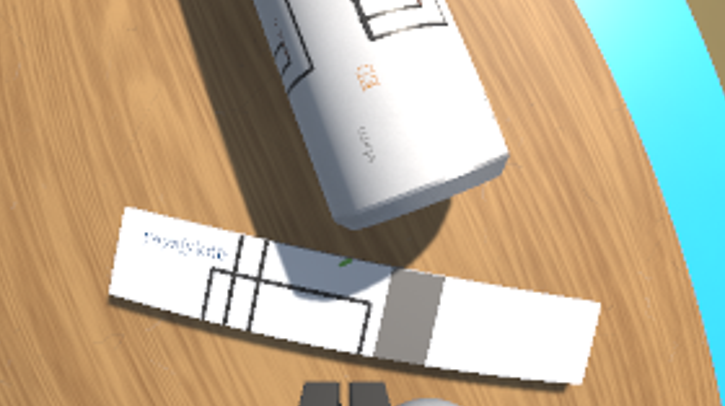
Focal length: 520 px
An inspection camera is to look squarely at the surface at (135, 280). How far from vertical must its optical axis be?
around 0 degrees

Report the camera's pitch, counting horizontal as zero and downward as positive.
around 85 degrees

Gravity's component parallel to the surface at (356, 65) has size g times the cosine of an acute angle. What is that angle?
around 70 degrees

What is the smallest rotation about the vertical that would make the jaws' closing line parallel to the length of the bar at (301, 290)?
around 12 degrees

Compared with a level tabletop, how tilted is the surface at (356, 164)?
around 41 degrees

